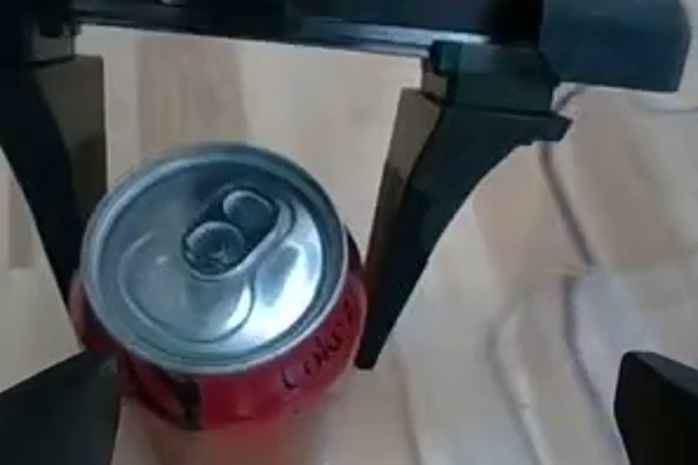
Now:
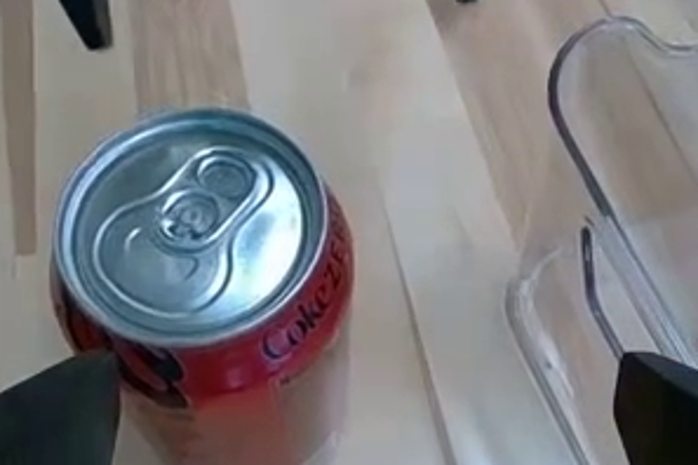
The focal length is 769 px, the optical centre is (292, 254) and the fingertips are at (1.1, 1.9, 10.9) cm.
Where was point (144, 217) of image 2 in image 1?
[171, 244]
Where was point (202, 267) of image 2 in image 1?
[225, 297]
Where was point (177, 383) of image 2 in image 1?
[193, 409]
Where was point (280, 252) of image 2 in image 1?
[301, 287]
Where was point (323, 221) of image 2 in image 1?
[342, 261]
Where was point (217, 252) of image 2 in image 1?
[240, 283]
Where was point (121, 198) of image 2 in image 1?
[149, 224]
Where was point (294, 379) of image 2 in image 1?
[302, 411]
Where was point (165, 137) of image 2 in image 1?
[194, 168]
